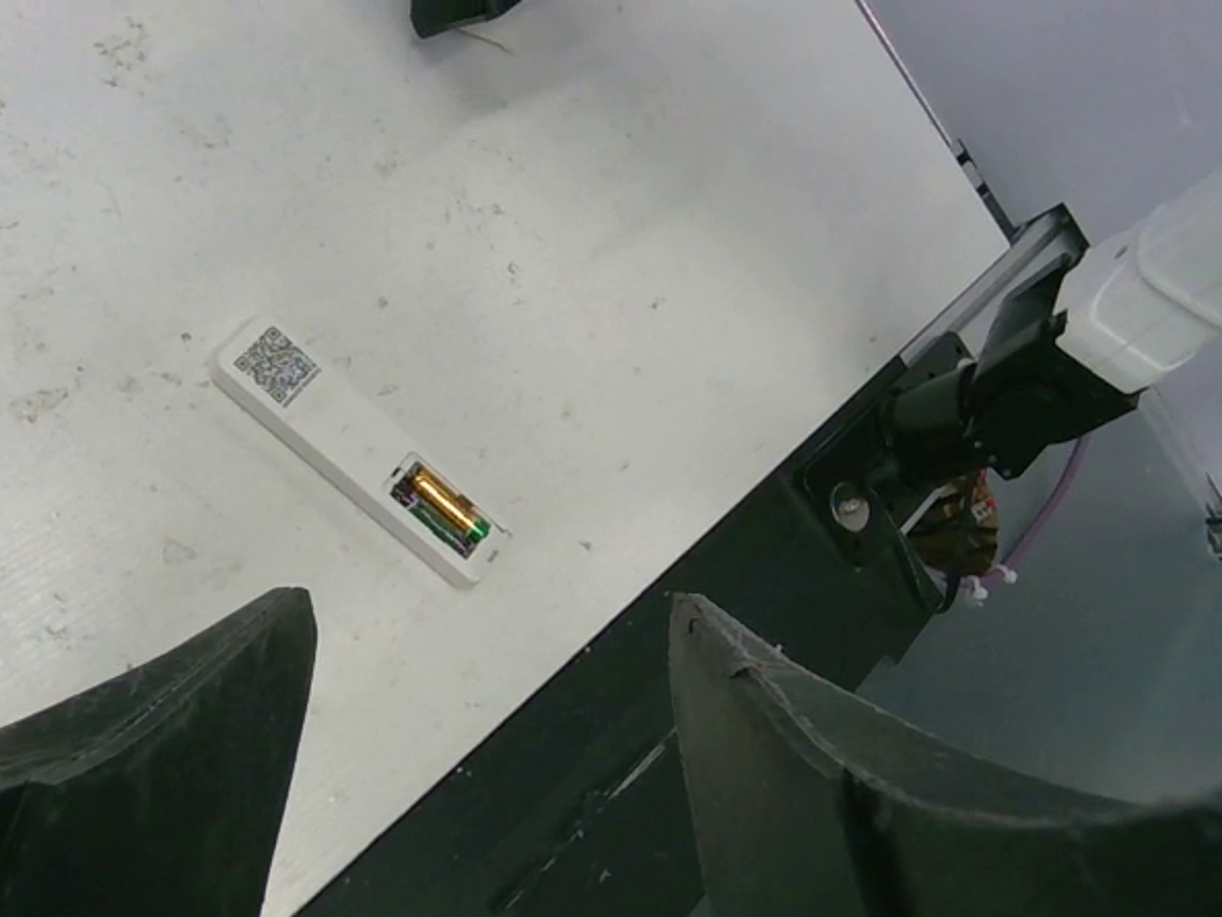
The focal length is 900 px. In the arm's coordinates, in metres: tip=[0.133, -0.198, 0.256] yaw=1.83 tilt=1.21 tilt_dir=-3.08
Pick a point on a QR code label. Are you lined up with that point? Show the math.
QR code label: at (273, 361)
Where the gripper would land, going straight down: (233, 691)
Offset right in the image ~ 0.000 m
Offset up in the image ~ 0.137 m
Image right, in the arm's axes = (cos(yaw), sin(yaw)) = (cos(1.83), sin(1.83)) = (-0.256, 0.967)
Image up, in the arm's axes = (-sin(yaw), cos(yaw)) = (-0.967, -0.256)
Move = offset right * image right + offset up * image up = 0.000 * (-0.256, 0.967) + 0.137 * (-0.967, -0.256) = (-0.132, -0.035) m
New position = tip + move = (0.133, -0.198) + (-0.132, -0.035) = (0.001, -0.233) m
Length of the move = sqrt((-0.132)**2 + (-0.035)**2) = 0.137 m
Lined up (within 0.02 m)? 0.137 >= 0.02, so no
